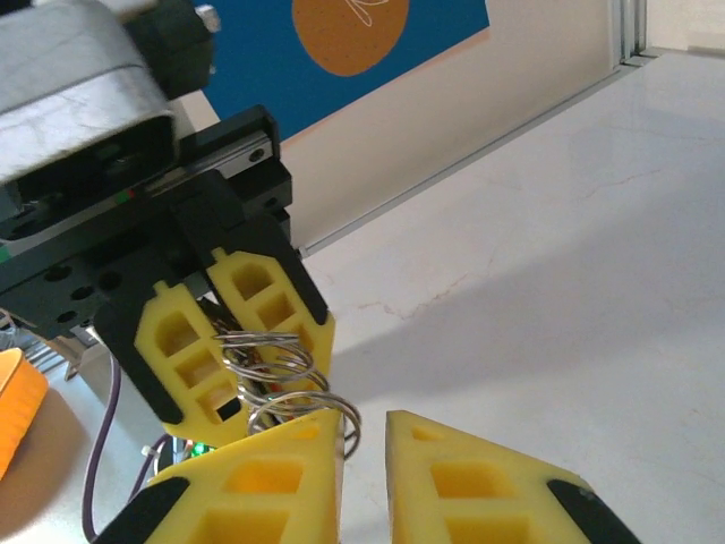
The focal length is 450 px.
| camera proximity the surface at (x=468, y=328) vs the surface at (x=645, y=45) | The surface at (x=468, y=328). |
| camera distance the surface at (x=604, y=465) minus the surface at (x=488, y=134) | -17.9 in. |
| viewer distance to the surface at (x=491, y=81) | 27.9 in. |
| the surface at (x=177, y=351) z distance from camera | 4.9 in. |
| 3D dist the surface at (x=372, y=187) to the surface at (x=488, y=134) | 8.8 in. |
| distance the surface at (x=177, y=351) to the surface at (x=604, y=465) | 12.0 in. |
